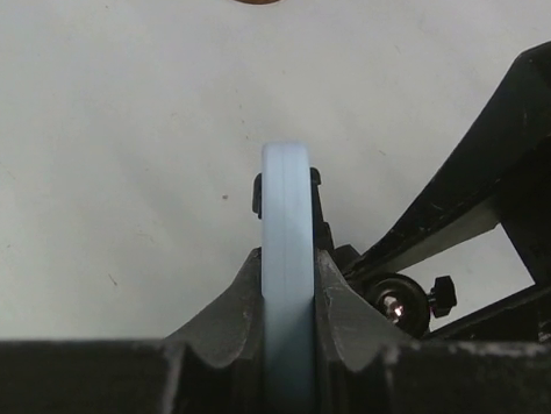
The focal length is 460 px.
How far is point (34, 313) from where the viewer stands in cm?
33.0

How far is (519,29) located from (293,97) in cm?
26.5

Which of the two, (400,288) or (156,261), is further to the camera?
(156,261)

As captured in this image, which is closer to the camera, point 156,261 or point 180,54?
point 156,261

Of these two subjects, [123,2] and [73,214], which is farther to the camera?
[123,2]

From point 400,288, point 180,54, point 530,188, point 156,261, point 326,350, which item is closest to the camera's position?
point 326,350

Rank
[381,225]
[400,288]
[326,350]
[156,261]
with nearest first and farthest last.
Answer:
[326,350]
[400,288]
[156,261]
[381,225]

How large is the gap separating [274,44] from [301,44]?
0.026 m

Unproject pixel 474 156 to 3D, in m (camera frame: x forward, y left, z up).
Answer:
(0.132, -0.060, 0.015)

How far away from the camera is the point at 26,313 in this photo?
0.329 metres

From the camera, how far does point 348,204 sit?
1.248 ft

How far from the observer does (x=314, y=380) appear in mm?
98

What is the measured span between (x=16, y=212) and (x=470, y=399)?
383 millimetres

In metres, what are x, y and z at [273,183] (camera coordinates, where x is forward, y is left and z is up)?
(0.115, 0.000, 0.006)

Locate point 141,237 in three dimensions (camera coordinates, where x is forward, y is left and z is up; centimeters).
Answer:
(35.5, 10.3, -2.3)

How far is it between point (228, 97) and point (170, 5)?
0.114 meters

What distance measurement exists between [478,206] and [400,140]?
28.1 cm

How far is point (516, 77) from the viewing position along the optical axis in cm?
11.4

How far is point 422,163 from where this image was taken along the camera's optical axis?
40.0 centimetres

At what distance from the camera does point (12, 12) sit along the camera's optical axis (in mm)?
410

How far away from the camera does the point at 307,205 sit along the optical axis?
4.47 inches

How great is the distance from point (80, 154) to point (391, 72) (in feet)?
0.944

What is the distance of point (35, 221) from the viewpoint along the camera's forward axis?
351 millimetres
